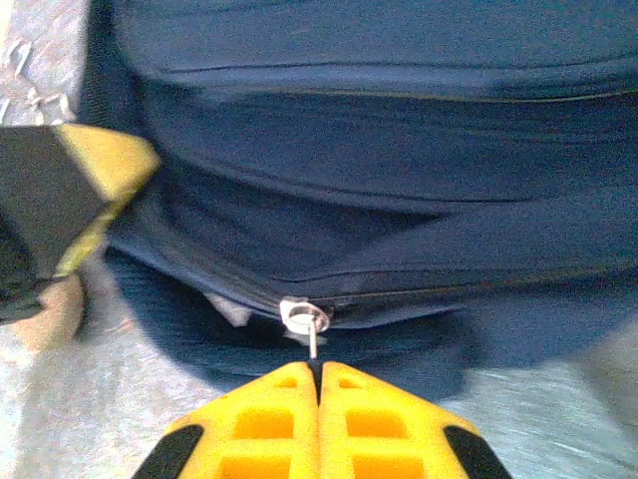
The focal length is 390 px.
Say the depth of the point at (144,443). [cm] about 26.3 centimetres
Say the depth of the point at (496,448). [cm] about 15.7 centimetres
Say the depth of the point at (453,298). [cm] about 13.5 centimetres
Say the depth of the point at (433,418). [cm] about 6.6 centimetres
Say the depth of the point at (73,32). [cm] about 38.7 centimetres
